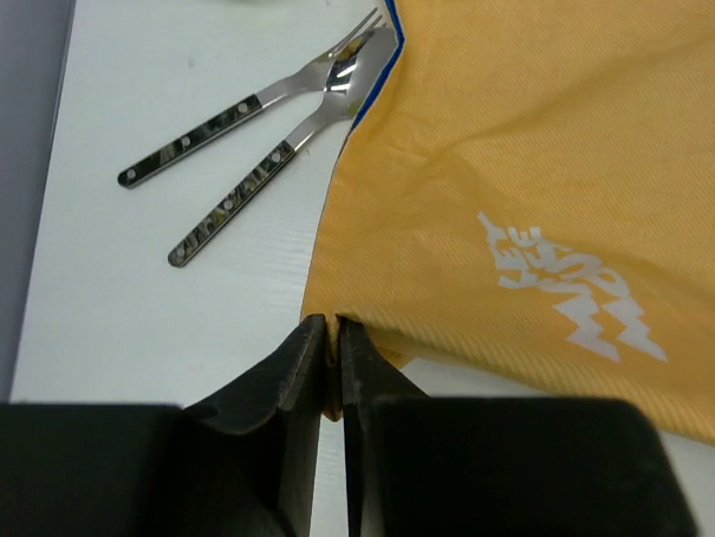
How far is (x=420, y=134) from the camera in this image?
0.30m

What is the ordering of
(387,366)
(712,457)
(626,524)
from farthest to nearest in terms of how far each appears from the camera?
(712,457) > (387,366) > (626,524)

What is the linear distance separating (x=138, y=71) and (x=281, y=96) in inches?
4.48

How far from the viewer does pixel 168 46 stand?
33.8 cm

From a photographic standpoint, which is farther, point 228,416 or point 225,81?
point 225,81

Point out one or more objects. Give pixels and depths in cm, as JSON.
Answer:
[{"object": "orange-yellow cloth placemat", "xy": [533, 160], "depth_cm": 29.1}, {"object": "fork", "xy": [232, 114], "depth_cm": 31.8}]

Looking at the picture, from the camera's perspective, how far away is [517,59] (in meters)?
0.30

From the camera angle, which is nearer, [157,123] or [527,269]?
[527,269]

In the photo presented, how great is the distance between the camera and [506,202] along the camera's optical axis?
28.5 centimetres

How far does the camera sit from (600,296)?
0.27 metres

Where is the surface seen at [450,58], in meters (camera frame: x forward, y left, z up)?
(0.308, -0.062, 0.140)

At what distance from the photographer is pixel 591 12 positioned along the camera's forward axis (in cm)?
30.1

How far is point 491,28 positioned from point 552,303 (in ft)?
0.61

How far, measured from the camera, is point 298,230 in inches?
12.33

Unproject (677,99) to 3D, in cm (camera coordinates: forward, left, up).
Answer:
(29.0, -20.1, 10.5)

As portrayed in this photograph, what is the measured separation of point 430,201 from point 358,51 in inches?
4.57

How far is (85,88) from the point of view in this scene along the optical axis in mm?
342
